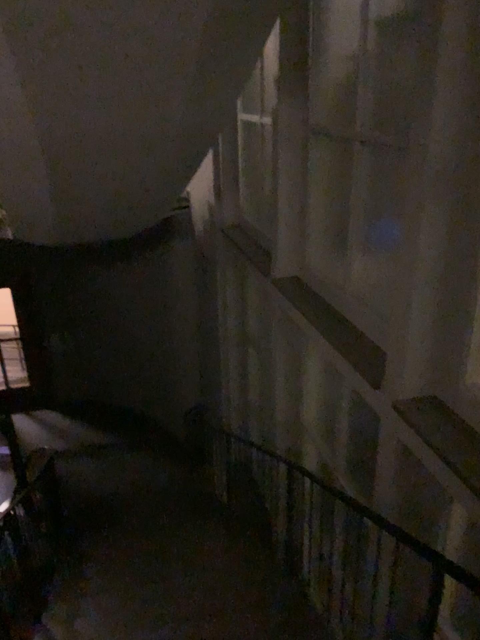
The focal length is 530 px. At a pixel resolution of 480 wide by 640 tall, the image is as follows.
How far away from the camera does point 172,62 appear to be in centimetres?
243

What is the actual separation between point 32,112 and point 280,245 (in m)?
1.71

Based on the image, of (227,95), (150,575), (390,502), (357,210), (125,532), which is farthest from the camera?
(125,532)

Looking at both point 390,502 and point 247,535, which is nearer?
point 390,502

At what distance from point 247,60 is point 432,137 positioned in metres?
1.25

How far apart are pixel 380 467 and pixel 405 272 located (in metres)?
0.92

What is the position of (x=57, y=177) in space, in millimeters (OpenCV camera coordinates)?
(-1231, -919, 3615)

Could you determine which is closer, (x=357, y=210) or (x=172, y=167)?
(x=357, y=210)

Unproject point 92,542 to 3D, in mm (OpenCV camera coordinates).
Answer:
(-1248, 1956, 4543)

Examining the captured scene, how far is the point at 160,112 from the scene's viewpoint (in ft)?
9.50

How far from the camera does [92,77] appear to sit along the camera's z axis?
2.44 m

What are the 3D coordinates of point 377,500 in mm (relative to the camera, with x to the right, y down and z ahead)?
(647, 873, 2488)

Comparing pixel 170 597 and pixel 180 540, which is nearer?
pixel 170 597

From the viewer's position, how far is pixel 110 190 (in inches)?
159

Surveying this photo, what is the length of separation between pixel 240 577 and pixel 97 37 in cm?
329

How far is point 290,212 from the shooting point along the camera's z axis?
11.6 feet

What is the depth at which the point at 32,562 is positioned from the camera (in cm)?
345

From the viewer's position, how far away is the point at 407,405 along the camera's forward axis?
226 centimetres

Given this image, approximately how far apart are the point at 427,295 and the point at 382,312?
0.45 m

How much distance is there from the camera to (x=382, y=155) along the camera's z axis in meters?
2.25

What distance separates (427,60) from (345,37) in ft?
4.35

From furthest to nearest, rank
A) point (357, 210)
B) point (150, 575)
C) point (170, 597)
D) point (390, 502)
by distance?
point (150, 575) > point (170, 597) > point (357, 210) > point (390, 502)

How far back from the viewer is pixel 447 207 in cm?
194
